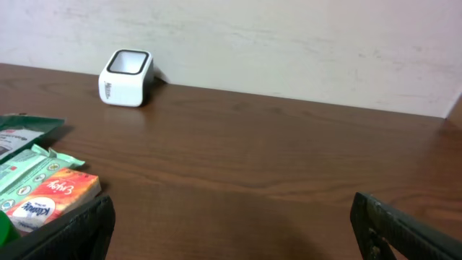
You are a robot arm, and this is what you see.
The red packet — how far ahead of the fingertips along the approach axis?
5.2 in

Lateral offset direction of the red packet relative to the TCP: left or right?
left

